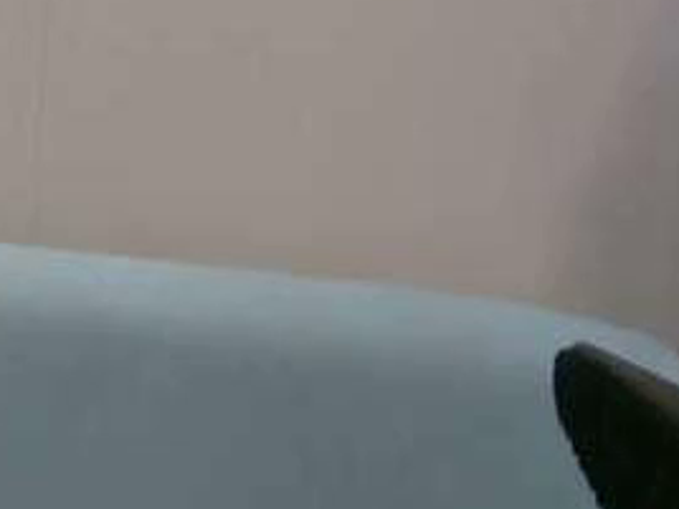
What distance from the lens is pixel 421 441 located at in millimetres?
381

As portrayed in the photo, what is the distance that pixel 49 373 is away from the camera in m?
0.32

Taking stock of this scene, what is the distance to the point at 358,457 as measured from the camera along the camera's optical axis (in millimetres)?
369

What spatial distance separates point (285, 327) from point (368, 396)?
1.74 inches

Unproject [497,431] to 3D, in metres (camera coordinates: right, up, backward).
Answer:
(0.071, -0.062, -0.396)

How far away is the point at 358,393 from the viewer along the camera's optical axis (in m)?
0.37

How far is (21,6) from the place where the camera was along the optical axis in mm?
632

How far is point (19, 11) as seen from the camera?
63.0 cm

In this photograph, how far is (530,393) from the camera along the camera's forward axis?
1.325 feet

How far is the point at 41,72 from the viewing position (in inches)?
24.80

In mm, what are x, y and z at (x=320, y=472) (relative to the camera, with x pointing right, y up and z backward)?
(-9, -72, -363)

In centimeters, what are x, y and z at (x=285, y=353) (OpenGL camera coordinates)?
(-2.4, -3.2, -35.6)

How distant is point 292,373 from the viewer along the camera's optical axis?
35.6 cm
